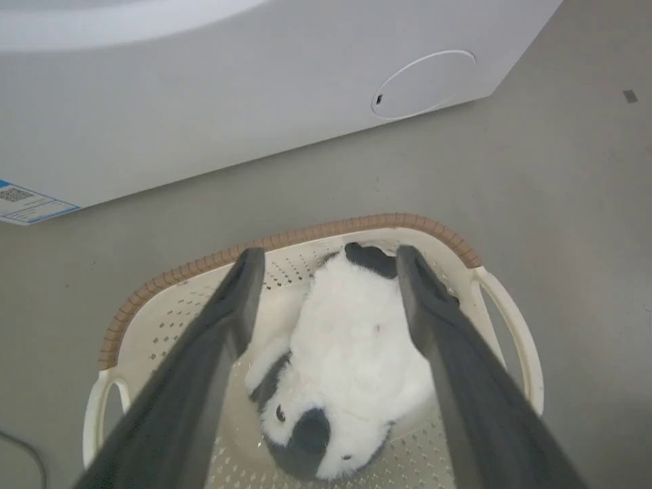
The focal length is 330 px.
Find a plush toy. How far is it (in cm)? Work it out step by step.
Location: (339, 377)
Edges: (293, 332), (409, 412)
Size in the image = √((409 - 293)² + (412 - 332)²) = 141 px
Actual size ≈ 11.8 cm
Depth = focal length × actual size / size in the image = 330 × 11.8 / 141 = 27.6 cm
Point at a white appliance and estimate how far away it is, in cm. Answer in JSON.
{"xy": [86, 100], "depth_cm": 24.2}
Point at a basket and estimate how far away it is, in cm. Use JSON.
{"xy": [155, 313], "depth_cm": 28.4}
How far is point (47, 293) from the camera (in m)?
0.42
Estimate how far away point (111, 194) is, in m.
0.40
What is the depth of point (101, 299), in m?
0.42
